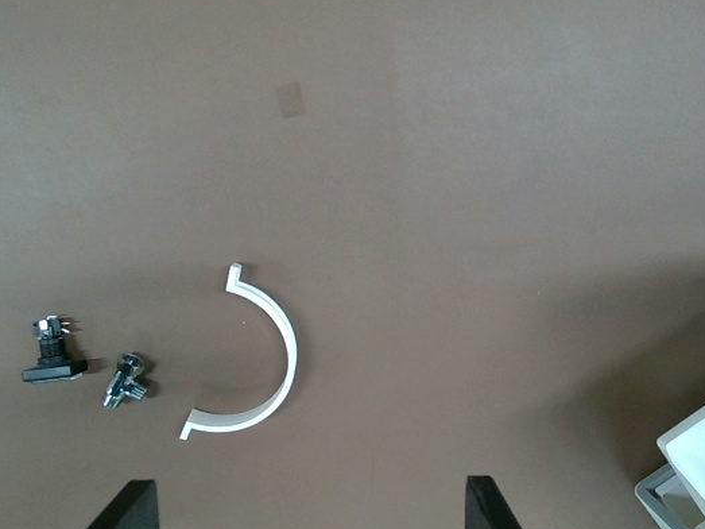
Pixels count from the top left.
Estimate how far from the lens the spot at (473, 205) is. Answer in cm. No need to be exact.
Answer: 53 centimetres.
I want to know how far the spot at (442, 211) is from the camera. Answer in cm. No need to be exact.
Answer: 53 centimetres.
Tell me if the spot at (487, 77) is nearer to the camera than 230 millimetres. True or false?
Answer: False.
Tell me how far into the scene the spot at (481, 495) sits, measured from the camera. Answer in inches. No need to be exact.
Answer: 5 inches.
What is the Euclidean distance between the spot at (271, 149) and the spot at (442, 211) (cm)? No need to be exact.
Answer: 18 centimetres.
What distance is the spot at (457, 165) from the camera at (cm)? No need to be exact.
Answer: 52 centimetres.
